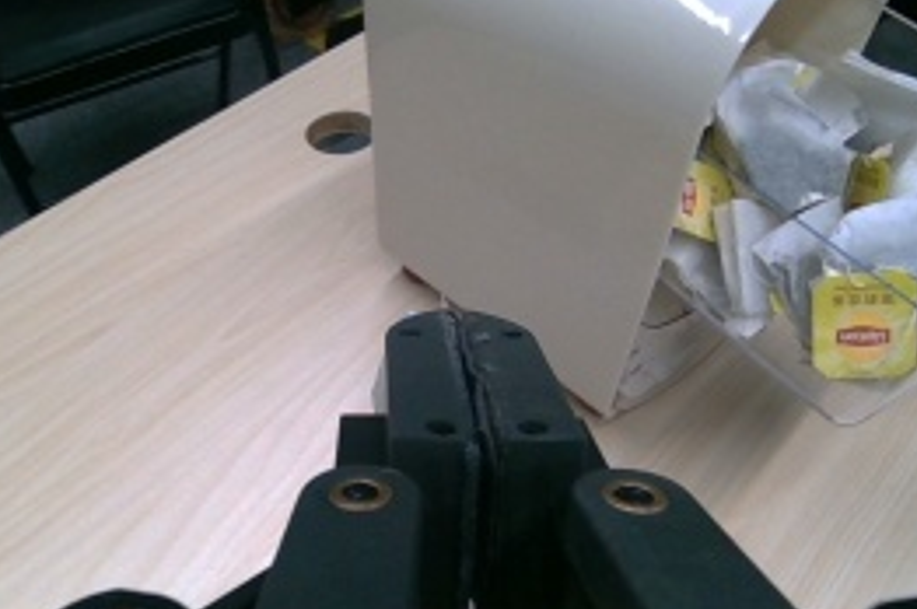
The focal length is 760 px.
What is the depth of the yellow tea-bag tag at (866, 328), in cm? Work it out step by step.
True size: about 3.2 cm
Opposite edges: (866, 274), (866, 376)
Apparent size = 376 - 274 = 102 px
Depth = focal length * true size / apparent size = 760 * 3.2 / 102 = 23.8 cm
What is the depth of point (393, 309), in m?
0.416
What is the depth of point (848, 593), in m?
0.306
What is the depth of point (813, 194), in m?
0.259
